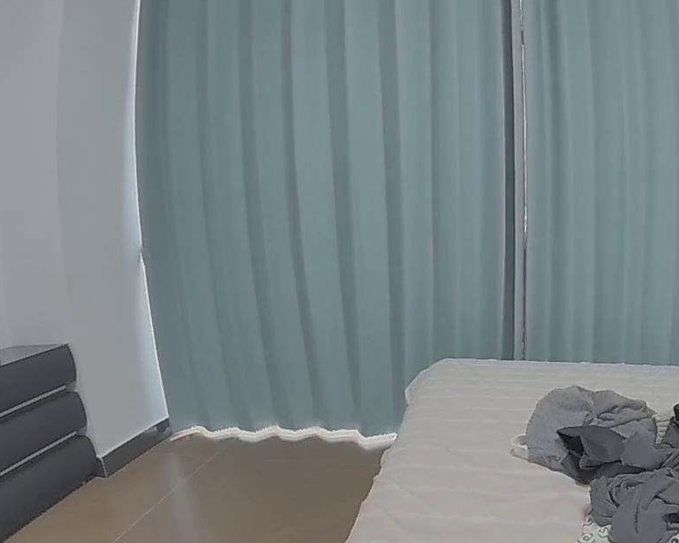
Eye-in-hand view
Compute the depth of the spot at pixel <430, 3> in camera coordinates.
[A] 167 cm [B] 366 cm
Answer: [A] 167 cm
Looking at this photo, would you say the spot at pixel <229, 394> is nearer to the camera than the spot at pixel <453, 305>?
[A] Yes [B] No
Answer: [B] No
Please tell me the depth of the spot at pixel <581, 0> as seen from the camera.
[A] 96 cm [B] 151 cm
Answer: [B] 151 cm
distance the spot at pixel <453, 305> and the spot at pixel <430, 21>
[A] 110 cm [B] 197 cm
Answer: [A] 110 cm
